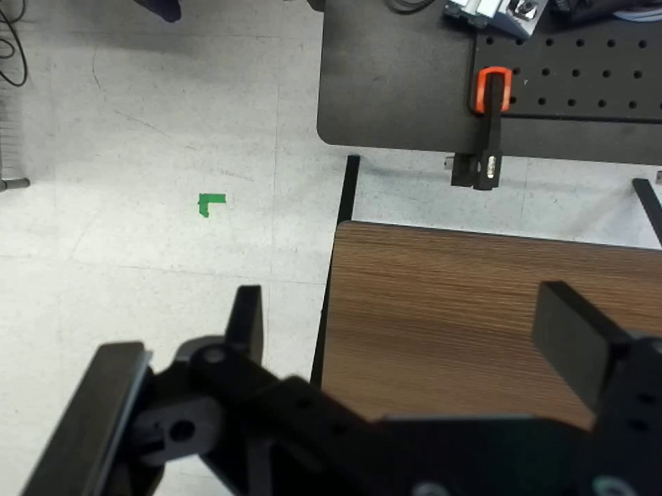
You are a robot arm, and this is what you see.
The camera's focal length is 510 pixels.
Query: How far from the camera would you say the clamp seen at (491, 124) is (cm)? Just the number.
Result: 45
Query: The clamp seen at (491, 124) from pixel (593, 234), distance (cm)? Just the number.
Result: 90
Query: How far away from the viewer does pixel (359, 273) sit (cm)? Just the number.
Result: 60
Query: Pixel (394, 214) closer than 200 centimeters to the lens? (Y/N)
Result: Y
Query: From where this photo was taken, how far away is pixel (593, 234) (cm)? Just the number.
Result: 121
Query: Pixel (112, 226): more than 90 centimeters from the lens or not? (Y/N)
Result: Y
